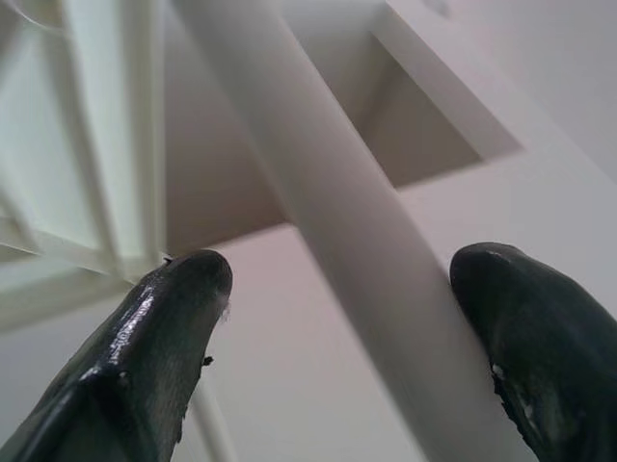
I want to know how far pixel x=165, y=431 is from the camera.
6.6cm
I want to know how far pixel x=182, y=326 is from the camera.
7.0cm
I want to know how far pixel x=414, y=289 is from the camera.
8.6cm
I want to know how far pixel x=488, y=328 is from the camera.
7.7cm
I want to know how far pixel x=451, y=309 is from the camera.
8.5cm
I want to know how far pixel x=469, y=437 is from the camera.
7.4cm
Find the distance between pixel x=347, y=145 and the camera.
9.4cm
